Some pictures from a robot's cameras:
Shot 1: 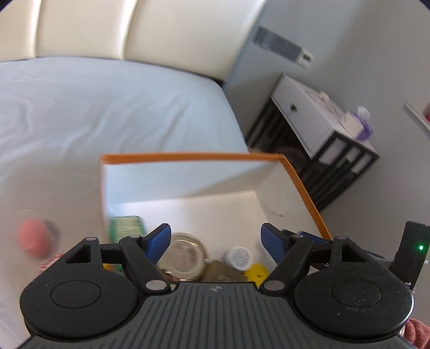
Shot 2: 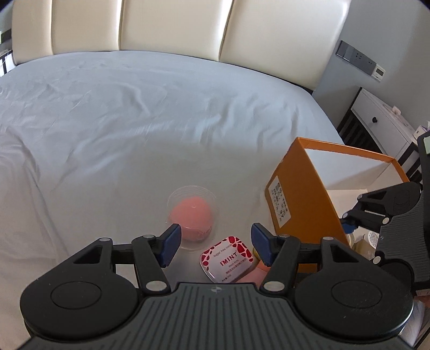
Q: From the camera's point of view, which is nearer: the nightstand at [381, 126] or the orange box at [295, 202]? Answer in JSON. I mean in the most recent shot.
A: {"answer": "orange box"}
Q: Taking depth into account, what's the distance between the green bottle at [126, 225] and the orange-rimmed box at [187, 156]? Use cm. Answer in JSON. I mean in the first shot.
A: {"answer_cm": 12.7}
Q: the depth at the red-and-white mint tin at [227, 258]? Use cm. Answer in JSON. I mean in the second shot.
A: {"answer_cm": 22.3}
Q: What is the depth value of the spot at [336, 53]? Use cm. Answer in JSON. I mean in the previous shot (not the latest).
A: {"answer_cm": 78.7}
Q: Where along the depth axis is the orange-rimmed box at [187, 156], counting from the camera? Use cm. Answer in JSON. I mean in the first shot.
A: {"answer_cm": 26.5}
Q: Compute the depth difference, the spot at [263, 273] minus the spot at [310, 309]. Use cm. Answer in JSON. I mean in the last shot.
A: {"answer_cm": 14.9}
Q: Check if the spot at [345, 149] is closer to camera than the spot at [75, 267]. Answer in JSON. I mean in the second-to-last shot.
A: {"answer": false}
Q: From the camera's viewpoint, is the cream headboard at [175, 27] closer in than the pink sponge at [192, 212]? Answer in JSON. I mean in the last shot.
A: {"answer": false}
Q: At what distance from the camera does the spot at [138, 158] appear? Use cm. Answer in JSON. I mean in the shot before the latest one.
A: {"answer_cm": 23.2}
